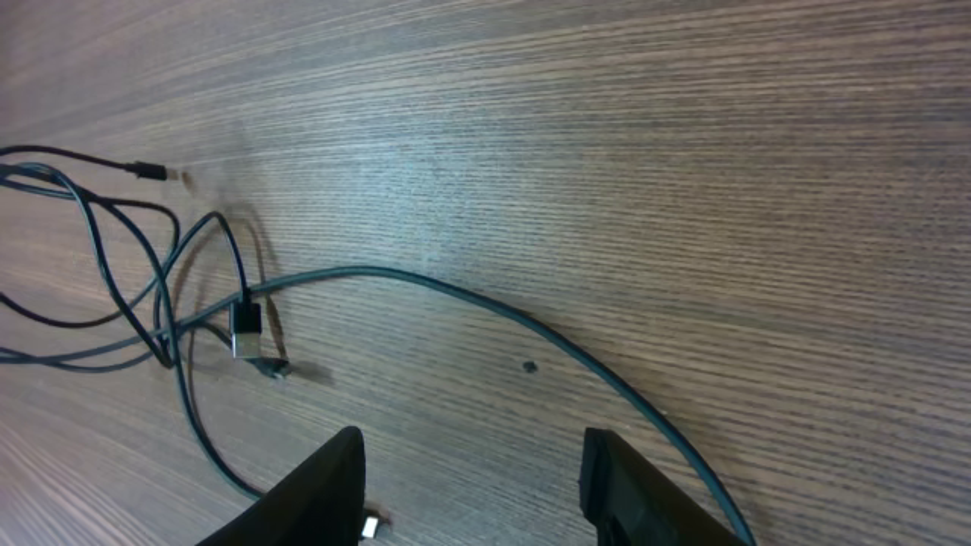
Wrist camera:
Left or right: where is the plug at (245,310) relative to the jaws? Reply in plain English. My answer: left.
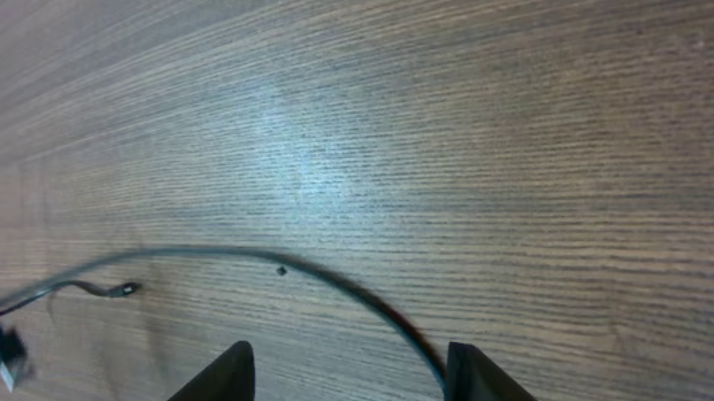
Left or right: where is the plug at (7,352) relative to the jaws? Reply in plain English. My answer: left.
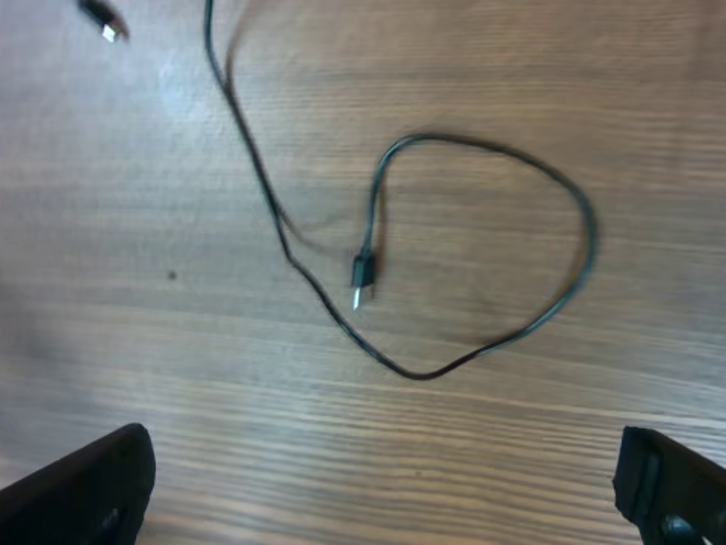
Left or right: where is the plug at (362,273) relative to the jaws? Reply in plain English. My answer: left.
